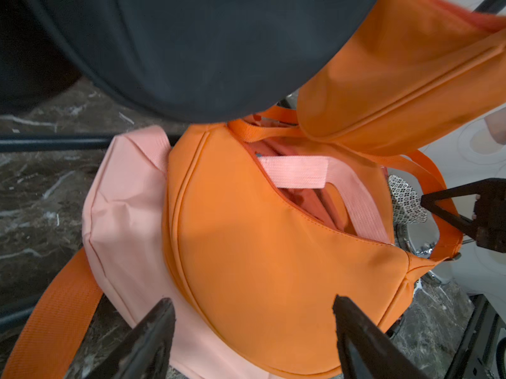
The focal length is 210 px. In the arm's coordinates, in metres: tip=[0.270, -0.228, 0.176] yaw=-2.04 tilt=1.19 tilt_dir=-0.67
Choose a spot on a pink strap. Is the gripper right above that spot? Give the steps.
Pink strap: pixel (293, 171)
Going straight down, the gripper lands at: (191, 338)
Error right in the picture ≈ 0.094 m
Error up in the picture ≈ 0.174 m
Picture right, in the arm's axes = (cos(yaw), sin(yaw)) = (cos(-2.04), sin(-2.04)) = (-0.452, -0.892)
Picture up, in the arm's axes = (-sin(yaw), cos(yaw)) = (0.892, -0.452)
Move = error right × picture right + error up × picture up = 0.094 × (-0.452, -0.892) + 0.174 × (0.892, -0.452) = (0.113, -0.162) m
Goal = tip + move = (0.270, -0.228) + (0.113, -0.162) = (0.383, -0.390) m
Distance to move = √(0.113² + (-0.162)²) = 0.198 m
Lined up (within 0.02 m)? 0.198 ≥ 0.02, so no
